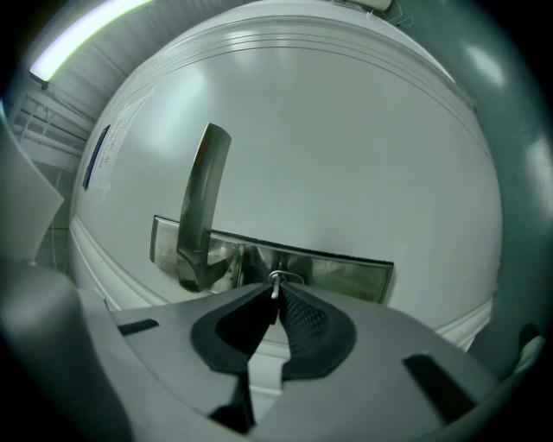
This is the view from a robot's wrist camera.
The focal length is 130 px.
- lock plate (x, y): (346, 271)
- the spot at (384, 261)-the lever handle closer to camera: the lever handle
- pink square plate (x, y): not in frame
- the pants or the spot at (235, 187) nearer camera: no pants visible
- further back: the spot at (269, 116) or the spot at (384, 293): the spot at (269, 116)
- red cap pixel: not in frame
- point-to-point distance the spot at (345, 222)–the spot at (314, 110): 15 cm
